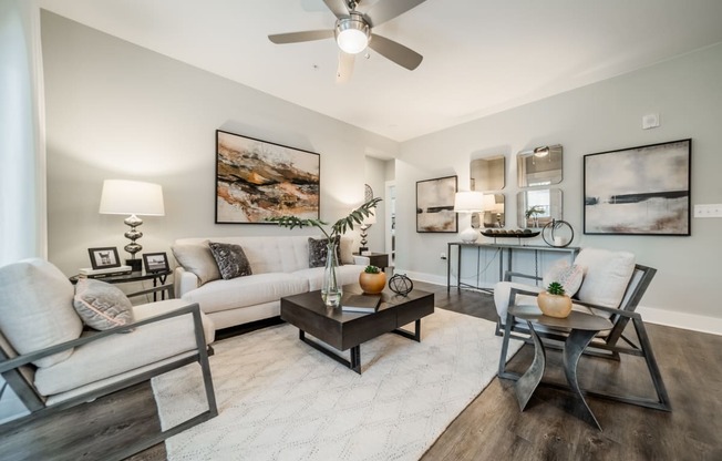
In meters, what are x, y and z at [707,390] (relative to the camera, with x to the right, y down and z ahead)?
(2.14, 0.99, 1.67)

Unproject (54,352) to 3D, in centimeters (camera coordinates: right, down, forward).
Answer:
(-119, 47, 105)

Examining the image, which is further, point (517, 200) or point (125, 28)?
point (517, 200)

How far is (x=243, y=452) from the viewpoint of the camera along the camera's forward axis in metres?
1.22

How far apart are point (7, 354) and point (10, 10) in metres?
2.09

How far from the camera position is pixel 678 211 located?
9.15ft

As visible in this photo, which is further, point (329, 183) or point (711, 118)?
point (329, 183)

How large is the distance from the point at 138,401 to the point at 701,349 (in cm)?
421

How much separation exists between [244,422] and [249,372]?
19.6 inches

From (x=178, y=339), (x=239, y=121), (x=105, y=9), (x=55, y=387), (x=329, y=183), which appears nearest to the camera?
(x=55, y=387)

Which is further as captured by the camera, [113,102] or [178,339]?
[113,102]

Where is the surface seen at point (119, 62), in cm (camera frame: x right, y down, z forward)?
(-237, -164, 264)

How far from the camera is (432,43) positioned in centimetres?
265

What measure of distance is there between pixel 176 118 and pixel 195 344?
105 inches

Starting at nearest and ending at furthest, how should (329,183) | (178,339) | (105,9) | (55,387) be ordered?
(55,387)
(178,339)
(105,9)
(329,183)

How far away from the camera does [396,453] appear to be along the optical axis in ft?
3.99

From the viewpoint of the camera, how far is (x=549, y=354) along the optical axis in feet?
7.14

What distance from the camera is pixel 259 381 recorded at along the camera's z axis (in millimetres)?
1781

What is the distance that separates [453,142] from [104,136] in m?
4.63

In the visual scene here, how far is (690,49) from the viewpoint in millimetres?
2709

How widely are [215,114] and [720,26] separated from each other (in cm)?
501

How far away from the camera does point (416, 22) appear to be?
2371 mm

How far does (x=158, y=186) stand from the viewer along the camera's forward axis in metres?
2.53
